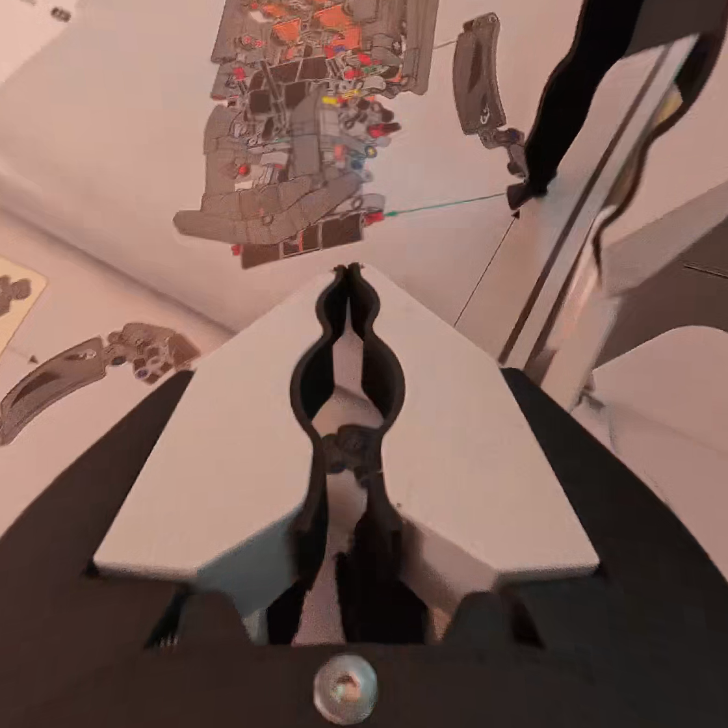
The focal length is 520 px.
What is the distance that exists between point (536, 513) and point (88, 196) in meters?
0.16

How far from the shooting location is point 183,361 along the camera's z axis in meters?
0.16

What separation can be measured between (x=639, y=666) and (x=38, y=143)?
20.3 cm

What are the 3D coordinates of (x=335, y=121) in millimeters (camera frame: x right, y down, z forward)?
(-10, -82, 166)

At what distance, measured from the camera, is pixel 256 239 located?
0.16m

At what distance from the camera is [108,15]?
0.18 meters

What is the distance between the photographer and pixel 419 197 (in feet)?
0.52

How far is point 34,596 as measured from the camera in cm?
6.2

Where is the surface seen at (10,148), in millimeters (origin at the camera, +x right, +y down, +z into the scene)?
(-118, -73, 165)

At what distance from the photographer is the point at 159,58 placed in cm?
17.2

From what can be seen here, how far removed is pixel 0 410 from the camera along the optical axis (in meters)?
0.17

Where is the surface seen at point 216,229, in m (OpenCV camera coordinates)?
(-0.046, -0.044, 0.158)

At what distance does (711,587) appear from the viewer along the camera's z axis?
0.07 meters

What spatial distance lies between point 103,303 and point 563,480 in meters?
0.15

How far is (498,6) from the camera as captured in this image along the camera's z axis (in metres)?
0.17
